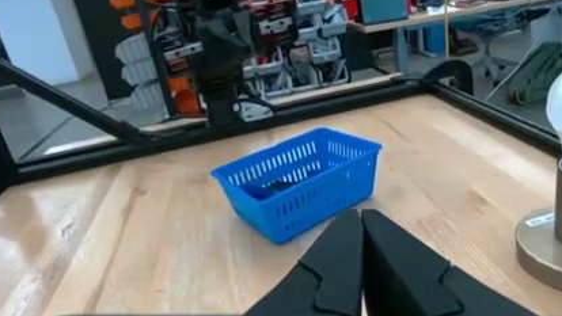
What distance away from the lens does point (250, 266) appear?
1.310ft

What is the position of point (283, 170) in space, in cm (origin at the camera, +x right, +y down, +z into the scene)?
(0.3, 1.4, 50.6)

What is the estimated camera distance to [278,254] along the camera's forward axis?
0.408 m

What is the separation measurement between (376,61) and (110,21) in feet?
6.801

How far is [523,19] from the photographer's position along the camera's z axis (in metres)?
2.905

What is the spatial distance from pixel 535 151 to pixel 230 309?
0.383 m

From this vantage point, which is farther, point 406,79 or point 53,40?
point 53,40

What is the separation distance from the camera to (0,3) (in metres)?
4.404

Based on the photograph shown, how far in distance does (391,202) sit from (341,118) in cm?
29.8

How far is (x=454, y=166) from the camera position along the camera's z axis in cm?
49.4

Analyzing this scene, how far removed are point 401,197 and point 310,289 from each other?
1.349 feet

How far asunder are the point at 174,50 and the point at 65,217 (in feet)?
0.821

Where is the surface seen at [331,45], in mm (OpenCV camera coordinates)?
(258, -564, 2188)

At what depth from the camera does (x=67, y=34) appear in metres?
4.587

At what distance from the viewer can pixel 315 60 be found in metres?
2.207

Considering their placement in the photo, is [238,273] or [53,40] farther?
[53,40]

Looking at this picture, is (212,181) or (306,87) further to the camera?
(306,87)

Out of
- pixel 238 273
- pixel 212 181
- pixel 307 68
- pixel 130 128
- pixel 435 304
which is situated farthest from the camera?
pixel 307 68

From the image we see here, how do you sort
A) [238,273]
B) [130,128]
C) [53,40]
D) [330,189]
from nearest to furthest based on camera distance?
[238,273] → [330,189] → [130,128] → [53,40]

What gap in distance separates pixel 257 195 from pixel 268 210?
3.40 inches

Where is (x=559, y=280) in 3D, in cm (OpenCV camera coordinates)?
(19.6, 8.6, 29.5)

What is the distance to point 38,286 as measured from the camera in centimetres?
44.2

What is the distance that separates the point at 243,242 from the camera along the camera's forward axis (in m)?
0.440
